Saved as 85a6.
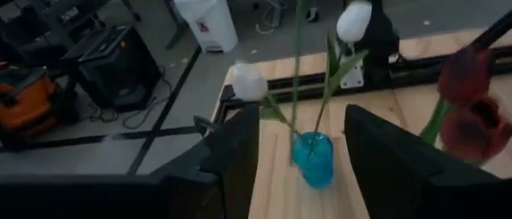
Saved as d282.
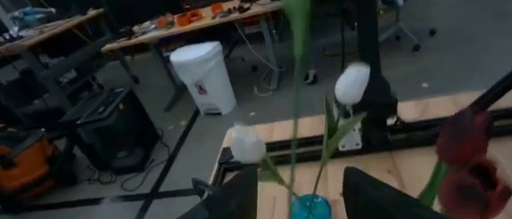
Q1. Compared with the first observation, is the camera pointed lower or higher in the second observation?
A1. higher

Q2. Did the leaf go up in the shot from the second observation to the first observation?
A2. yes

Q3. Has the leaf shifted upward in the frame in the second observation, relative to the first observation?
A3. no

